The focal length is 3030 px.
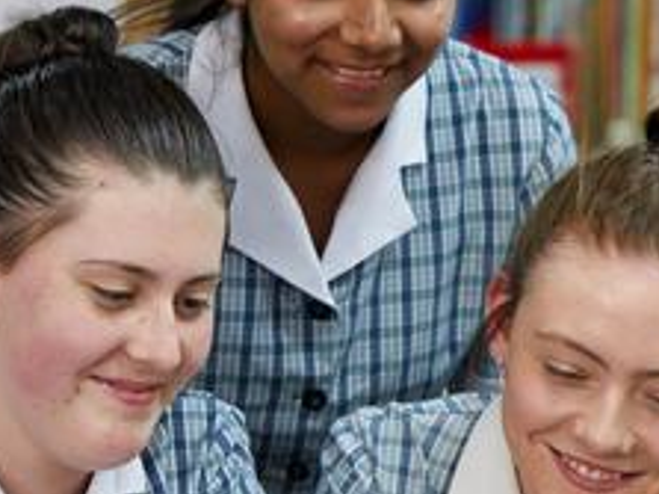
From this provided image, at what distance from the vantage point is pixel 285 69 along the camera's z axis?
235cm

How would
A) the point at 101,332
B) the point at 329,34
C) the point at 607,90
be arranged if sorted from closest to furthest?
the point at 101,332 < the point at 329,34 < the point at 607,90

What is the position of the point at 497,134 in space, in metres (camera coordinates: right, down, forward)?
(0.14, -0.09, 2.53)

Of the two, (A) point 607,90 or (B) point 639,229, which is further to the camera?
(A) point 607,90

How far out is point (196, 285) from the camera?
202cm

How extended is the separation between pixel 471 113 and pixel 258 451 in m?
0.33

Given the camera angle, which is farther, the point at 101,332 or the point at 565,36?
the point at 565,36

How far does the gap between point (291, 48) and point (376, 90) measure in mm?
75

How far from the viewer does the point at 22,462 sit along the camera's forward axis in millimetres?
2054

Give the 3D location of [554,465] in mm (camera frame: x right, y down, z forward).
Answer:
(156, 152, 2095)

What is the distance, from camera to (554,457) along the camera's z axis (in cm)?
209

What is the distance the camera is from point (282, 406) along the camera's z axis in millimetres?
2451

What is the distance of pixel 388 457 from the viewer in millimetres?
2183

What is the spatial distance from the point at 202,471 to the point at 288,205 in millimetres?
352

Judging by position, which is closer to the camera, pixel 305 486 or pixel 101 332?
pixel 101 332

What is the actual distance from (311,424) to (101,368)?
51 centimetres

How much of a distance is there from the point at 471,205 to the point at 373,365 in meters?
0.16

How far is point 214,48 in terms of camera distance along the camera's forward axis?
247 centimetres

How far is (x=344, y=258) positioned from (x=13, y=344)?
19.4 inches

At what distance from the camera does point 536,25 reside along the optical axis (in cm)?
487

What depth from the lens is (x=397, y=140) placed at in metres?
2.46

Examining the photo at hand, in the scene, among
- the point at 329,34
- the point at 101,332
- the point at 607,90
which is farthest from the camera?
the point at 607,90

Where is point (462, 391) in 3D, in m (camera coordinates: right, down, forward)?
(0.11, 0.12, 2.52)
